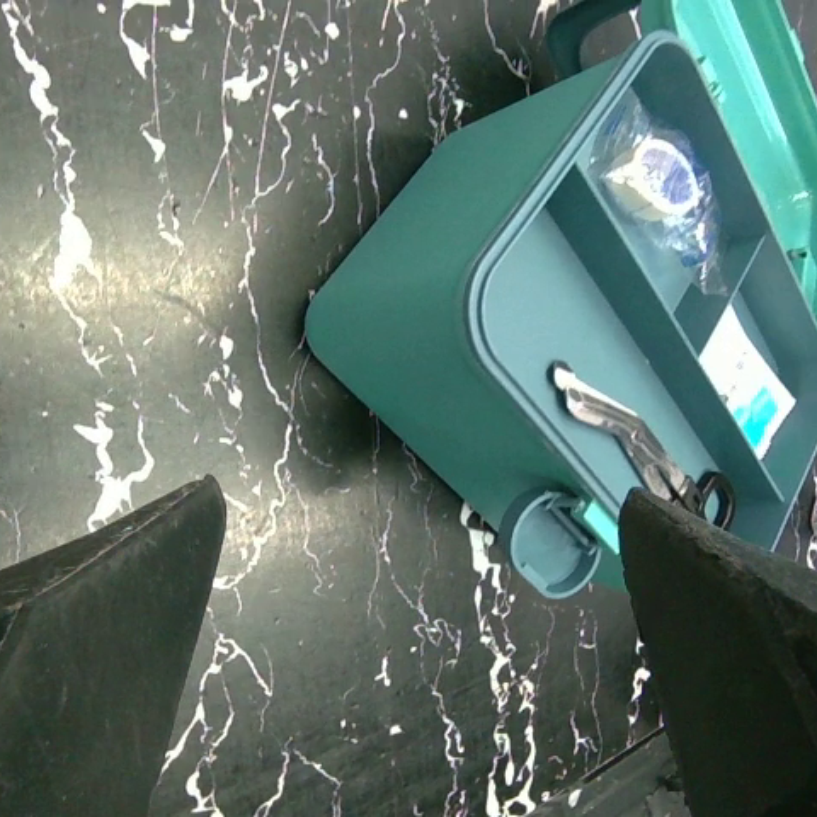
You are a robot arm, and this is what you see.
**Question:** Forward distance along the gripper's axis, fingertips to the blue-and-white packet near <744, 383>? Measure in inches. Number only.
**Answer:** 5.5

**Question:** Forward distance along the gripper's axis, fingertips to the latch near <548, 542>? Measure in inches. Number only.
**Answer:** 1.8

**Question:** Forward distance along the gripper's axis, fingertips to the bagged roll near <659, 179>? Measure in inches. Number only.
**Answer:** 6.2

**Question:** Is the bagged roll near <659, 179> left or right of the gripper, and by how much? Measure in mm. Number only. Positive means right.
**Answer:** +92

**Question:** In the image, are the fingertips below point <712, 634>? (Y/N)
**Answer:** N

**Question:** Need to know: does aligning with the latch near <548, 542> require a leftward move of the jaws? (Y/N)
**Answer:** N

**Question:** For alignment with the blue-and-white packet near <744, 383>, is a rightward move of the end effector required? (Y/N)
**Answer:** Y

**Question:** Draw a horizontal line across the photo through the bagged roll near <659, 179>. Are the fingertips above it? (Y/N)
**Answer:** N

